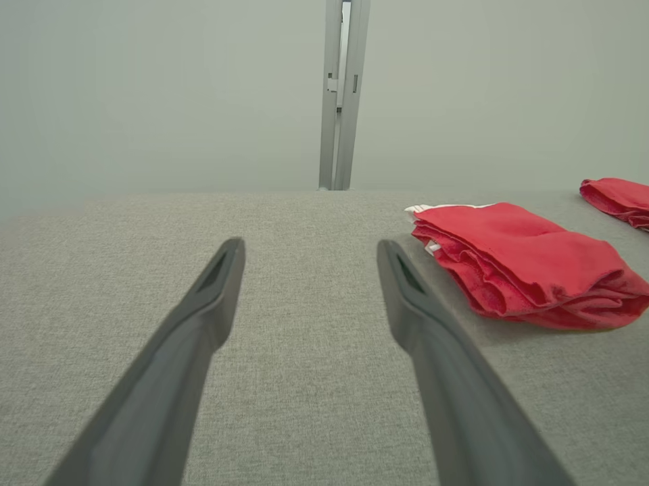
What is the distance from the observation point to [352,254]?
34.2 centimetres

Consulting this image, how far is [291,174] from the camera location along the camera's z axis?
0.803m

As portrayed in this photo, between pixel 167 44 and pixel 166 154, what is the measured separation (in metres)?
0.227

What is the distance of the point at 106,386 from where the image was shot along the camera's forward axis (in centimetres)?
20.7

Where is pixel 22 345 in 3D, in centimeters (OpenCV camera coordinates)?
(-22.6, 7.8, 22.6)

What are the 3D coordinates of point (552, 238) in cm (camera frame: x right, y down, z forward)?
(19.8, -0.4, 29.5)

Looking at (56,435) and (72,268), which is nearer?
(56,435)

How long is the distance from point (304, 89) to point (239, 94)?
5.56 inches

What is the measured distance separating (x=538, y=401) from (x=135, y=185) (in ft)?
2.722

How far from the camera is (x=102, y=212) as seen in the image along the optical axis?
40.0cm

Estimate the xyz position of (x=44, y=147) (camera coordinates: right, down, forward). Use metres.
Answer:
(-0.626, -0.214, 0.671)

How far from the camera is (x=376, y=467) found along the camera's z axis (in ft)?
0.617

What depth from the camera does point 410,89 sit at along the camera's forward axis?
72.9cm

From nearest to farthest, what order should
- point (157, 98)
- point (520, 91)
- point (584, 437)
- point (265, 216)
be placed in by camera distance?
point (584, 437) < point (265, 216) < point (157, 98) < point (520, 91)

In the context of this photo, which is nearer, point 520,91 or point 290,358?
point 290,358

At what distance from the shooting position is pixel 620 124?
866 millimetres

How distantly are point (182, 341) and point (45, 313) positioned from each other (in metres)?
0.275

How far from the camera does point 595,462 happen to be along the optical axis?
0.200m

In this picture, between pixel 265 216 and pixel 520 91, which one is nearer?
pixel 265 216

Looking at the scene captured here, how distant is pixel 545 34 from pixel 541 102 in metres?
0.149

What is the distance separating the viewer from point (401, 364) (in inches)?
9.41

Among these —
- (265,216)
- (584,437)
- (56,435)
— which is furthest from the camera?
(265,216)

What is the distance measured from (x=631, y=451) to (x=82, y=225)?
0.530m
